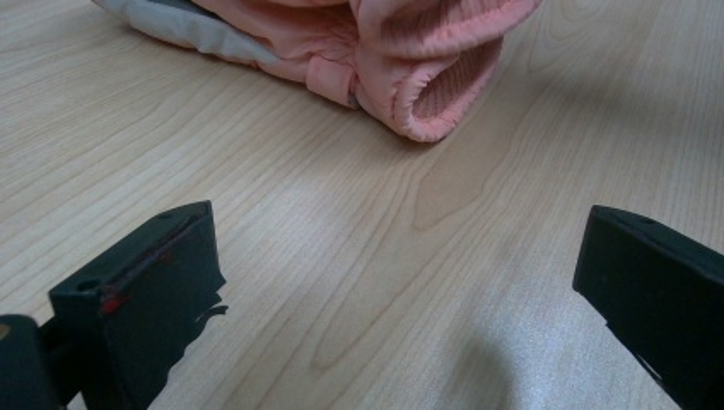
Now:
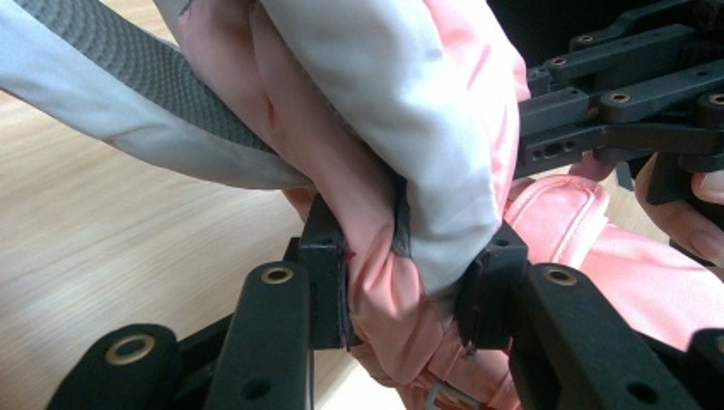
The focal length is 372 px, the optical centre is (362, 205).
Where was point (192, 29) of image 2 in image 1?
out of view
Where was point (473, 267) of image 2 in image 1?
moved
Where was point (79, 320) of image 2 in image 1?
out of view
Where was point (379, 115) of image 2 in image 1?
out of view
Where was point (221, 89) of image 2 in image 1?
out of view
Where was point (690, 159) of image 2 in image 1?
moved
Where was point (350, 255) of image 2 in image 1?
moved
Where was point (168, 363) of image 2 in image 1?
on the gripper
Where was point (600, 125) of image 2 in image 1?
moved
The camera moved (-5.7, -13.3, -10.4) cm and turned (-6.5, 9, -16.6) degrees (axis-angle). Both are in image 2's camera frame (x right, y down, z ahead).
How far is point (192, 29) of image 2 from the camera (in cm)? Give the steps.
Match in image 1: out of view, so can't triangulate
Depth by eye ≈ 8.1 cm
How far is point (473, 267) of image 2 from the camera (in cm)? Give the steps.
Match in image 1: it moved, so can't triangulate
Depth by eye ≈ 8.1 cm
